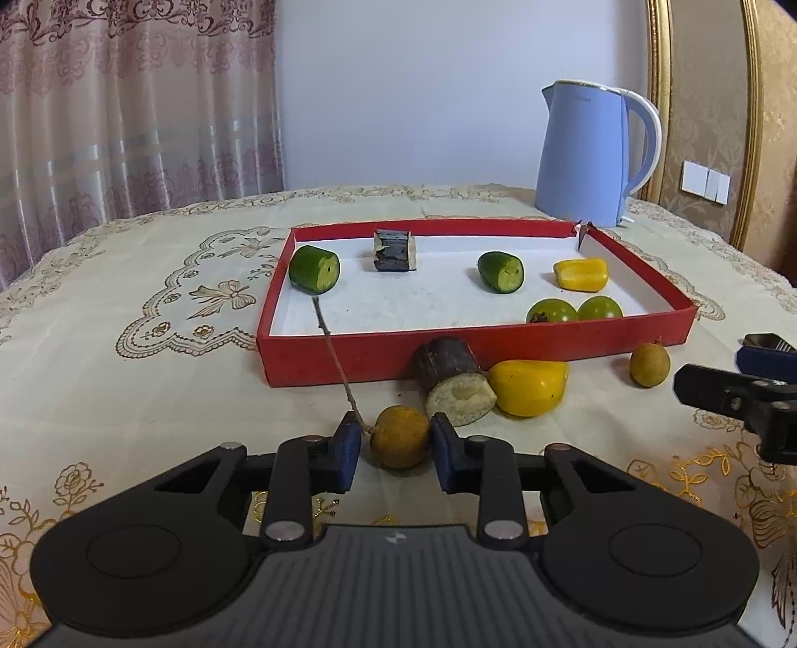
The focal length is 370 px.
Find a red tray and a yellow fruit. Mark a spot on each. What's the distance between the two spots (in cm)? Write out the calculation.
Red tray: pixel (294, 361), depth ~ 19.1 cm
Yellow fruit: pixel (529, 388), depth ~ 17.5 cm
Offset in the image plane ~ 12.0 cm
Depth offset = 19.1 - 17.5 = 1.6 cm
Distance = sqrt(offset in the image plane**2 + depth offset**2) = sqrt(12.0**2 + 1.6**2) = 12.1 cm
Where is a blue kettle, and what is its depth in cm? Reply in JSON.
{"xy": [582, 181], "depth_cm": 48.5}
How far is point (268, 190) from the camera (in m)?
1.309
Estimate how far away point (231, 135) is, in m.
1.053
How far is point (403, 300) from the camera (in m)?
0.282
